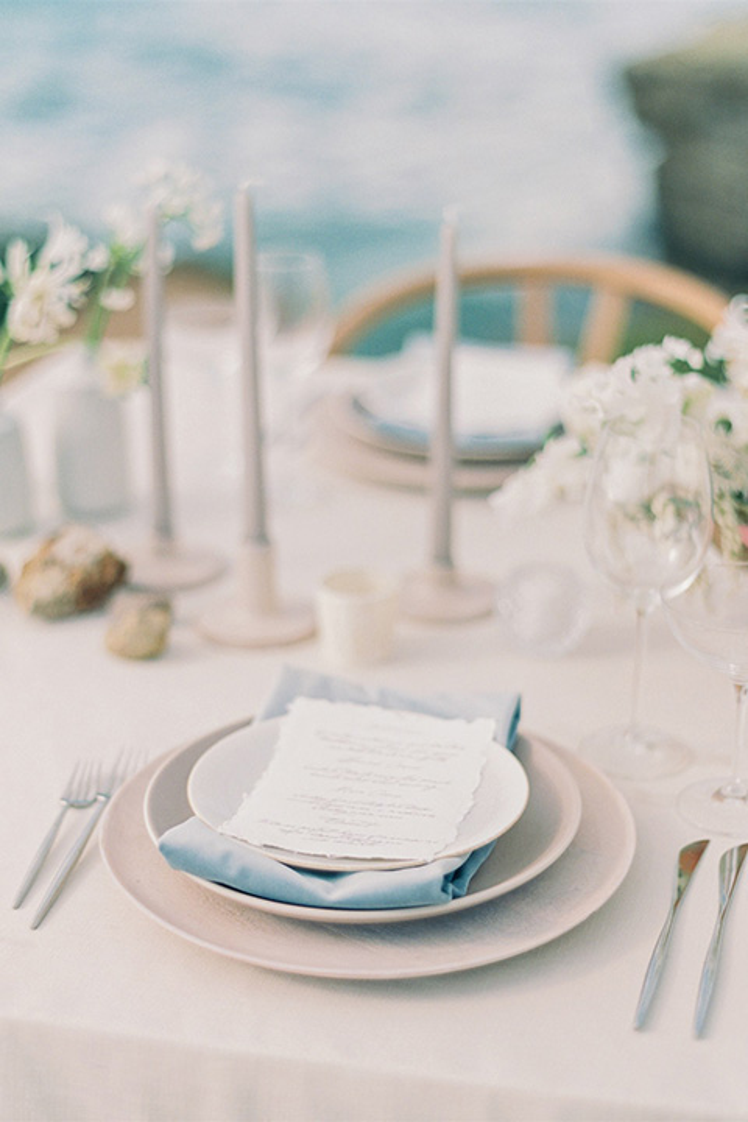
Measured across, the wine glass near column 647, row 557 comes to 6.8 centimeters.
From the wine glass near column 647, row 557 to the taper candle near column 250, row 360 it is 31.8 centimeters.
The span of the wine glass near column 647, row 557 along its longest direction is 21.2 centimeters.
